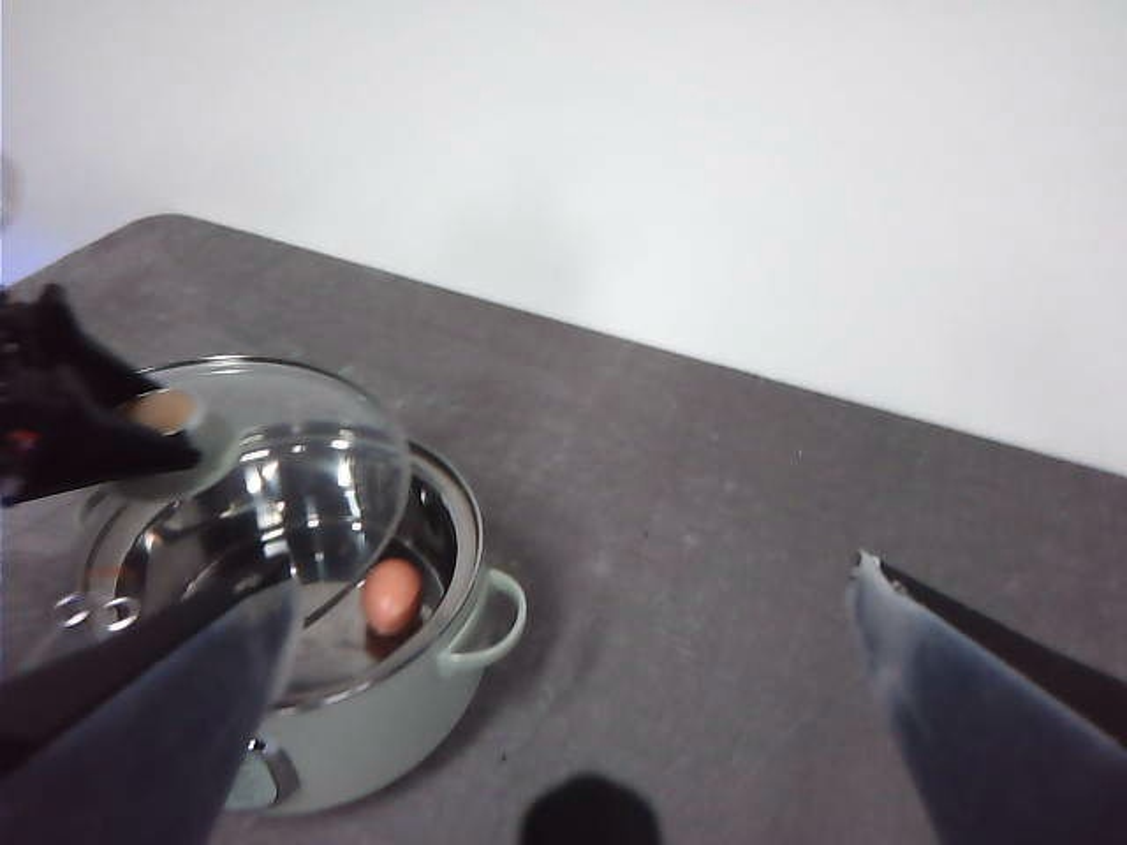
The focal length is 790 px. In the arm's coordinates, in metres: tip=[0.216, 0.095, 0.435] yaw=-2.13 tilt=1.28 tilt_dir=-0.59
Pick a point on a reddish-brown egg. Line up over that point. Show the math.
Reddish-brown egg: at (391, 597)
Where the gripper would land: below the picture
Offset right in the picture ≈ -0.082 m
Offset up in the picture ≈ 0.258 m
Picture right, in the arm's axes = (cos(yaw), sin(yaw)) = (cos(-2.13), sin(-2.13)) = (-0.531, -0.848)
Picture up, in the arm's axes = (-sin(yaw), cos(yaw)) = (0.848, -0.531)
Move = offset right × picture right + offset up × picture up = -0.082 × (-0.531, -0.848) + 0.258 × (0.848, -0.531) = (0.262, -0.067) m
Goal = tip + move = (0.216, 0.095) + (0.262, -0.067) = (0.478, 0.028) m
Length of the move = √(0.262² + (-0.067)²) = 0.270 m
Lined up to begin with (within 0.02 m)? 0.270 ≥ 0.02, so no
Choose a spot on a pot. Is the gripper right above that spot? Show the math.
Pot: at (381, 756)
Where the gripper would land: below the picture
Offset right in the picture ≈ -0.069 m
Offset up in the picture ≈ 0.156 m
Picture right, in the arm's axes = (cos(yaw), sin(yaw)) = (cos(-2.13), sin(-2.13)) = (-0.531, -0.848)
Picture up, in the arm's axes = (-sin(yaw), cos(yaw)) = (0.848, -0.531)
Move = offset right × picture right + offset up × picture up = -0.069 × (-0.531, -0.848) + 0.156 × (0.848, -0.531) = (0.169, -0.024) m
Goal = tip + move = (0.216, 0.095) + (0.169, -0.024) = (0.385, 0.071) m
Length of the move = √(0.169² + (-0.024)²) = 0.171 m
Lined up (within 0.02 m)? 0.171 ≥ 0.02, so no
